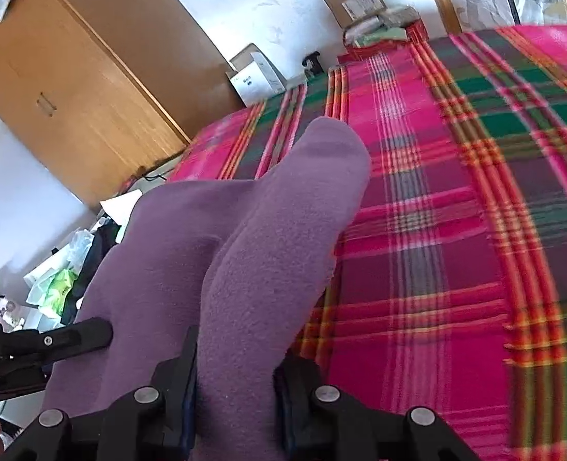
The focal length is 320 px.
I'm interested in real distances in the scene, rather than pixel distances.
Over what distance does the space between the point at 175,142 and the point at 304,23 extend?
0.727 meters

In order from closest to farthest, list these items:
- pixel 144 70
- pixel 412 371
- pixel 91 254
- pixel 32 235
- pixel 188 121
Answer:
pixel 412 371, pixel 91 254, pixel 144 70, pixel 188 121, pixel 32 235

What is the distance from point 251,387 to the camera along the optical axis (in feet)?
0.288

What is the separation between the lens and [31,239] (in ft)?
3.700

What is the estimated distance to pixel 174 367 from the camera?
0.091m

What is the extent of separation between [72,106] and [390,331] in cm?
118.8

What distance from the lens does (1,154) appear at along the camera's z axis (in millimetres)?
1005

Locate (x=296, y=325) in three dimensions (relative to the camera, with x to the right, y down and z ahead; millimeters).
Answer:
(5, 32, 103)

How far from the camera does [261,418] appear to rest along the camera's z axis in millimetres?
82

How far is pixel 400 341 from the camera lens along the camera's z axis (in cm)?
14.5

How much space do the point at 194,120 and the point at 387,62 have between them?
0.798 m

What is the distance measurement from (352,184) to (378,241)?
0.072 m

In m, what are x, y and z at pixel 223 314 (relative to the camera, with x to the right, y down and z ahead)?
(-0.020, 0.028, 0.102)

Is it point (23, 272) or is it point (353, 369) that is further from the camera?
point (23, 272)

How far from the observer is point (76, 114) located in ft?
2.994

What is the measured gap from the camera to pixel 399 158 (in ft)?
0.778

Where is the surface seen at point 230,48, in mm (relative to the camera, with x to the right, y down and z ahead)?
(-207, -815, 1239)

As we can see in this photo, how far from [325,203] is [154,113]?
37.48 inches

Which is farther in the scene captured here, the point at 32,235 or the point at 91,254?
the point at 32,235

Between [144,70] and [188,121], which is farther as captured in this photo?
[188,121]

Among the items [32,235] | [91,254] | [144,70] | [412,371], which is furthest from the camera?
[32,235]

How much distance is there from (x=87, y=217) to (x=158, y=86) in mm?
891

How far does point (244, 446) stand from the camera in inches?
3.04
